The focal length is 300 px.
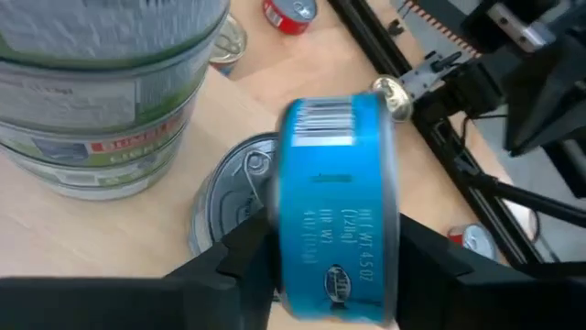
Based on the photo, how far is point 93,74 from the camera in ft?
0.207

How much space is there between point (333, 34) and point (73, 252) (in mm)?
511

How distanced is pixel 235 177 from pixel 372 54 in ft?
1.636

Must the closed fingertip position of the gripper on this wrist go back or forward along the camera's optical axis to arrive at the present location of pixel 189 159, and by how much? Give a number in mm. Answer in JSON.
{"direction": "forward", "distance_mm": 86}

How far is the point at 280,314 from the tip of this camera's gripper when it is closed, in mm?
114

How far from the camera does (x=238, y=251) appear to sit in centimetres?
7.0

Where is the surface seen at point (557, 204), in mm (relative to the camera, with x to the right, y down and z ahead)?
(412, 57, 461)

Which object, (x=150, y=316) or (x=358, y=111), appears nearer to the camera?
(x=150, y=316)

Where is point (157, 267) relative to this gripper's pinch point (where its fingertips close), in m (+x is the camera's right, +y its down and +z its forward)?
(-0.090, 0.038, 0.060)

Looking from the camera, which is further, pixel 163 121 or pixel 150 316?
pixel 163 121

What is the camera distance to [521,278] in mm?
57

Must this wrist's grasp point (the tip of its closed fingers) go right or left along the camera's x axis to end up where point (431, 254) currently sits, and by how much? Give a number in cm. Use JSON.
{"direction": "right", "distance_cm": 2.1}

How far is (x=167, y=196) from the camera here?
0.182 meters

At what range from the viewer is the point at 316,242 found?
7.8 cm

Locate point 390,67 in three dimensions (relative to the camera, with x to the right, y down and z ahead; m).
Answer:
(0.179, -0.190, 0.558)

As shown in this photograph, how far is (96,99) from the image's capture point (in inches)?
2.79

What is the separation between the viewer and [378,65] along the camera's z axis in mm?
553

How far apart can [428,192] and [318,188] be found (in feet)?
1.603

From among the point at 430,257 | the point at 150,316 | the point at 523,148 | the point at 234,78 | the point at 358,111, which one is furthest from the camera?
the point at 234,78

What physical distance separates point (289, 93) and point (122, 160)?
35.2 centimetres

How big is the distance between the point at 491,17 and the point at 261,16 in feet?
1.097

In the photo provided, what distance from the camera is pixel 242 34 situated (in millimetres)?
383

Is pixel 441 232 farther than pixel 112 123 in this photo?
Yes

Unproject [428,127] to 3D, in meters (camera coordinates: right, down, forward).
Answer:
(0.244, -0.074, 0.543)

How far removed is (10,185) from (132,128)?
0.375 ft

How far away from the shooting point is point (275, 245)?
84mm

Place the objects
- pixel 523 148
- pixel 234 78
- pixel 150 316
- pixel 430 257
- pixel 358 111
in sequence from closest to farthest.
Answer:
pixel 150 316
pixel 430 257
pixel 358 111
pixel 523 148
pixel 234 78
